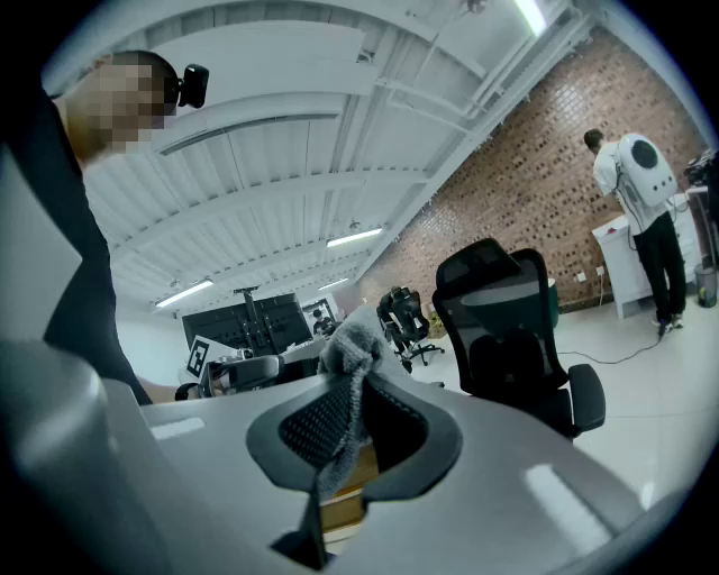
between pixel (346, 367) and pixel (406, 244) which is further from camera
Pixel (406, 244)
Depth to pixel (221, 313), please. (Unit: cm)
130 cm
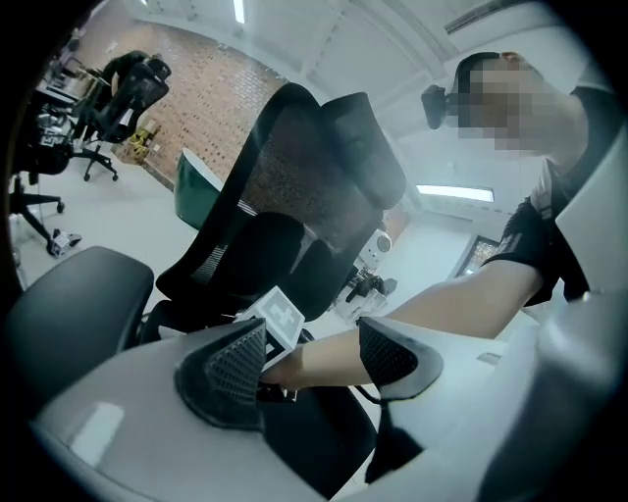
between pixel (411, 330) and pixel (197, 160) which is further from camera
Pixel (197, 160)
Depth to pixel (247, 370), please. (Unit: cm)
6 cm
